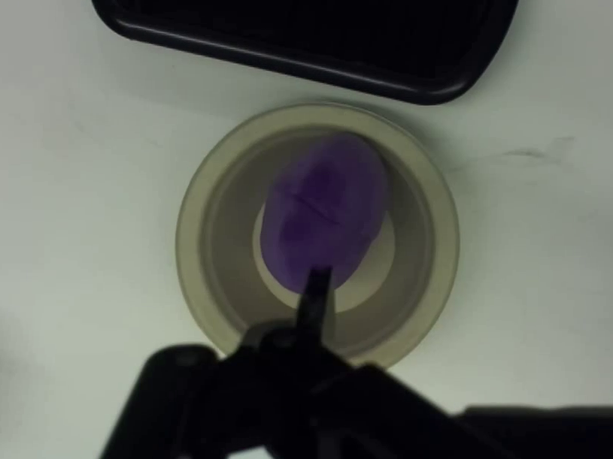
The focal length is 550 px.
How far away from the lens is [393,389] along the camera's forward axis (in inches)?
3.66

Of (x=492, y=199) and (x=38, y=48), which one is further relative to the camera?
(x=38, y=48)

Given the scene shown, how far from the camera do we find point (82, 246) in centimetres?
36.7

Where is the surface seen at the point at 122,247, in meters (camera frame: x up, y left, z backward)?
(-0.011, 0.114, -0.363)

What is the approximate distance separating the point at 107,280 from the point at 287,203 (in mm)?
145

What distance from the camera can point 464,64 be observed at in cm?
30.8

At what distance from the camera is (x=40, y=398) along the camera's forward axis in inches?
14.57

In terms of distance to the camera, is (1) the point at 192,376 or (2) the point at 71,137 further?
(2) the point at 71,137

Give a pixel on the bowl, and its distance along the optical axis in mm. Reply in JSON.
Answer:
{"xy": [189, 238], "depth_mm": 315}

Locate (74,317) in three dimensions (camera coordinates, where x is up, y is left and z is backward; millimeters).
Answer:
(-55, 144, -367)

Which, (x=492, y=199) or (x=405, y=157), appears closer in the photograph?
(x=405, y=157)

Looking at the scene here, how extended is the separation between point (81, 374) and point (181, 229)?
0.412 feet

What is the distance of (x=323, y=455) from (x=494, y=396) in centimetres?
26.4

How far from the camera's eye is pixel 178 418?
9.6 centimetres

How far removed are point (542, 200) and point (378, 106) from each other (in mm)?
117

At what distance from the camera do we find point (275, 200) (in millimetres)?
294

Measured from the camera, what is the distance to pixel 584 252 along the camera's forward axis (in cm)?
32.2

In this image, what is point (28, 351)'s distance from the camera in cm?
37.1
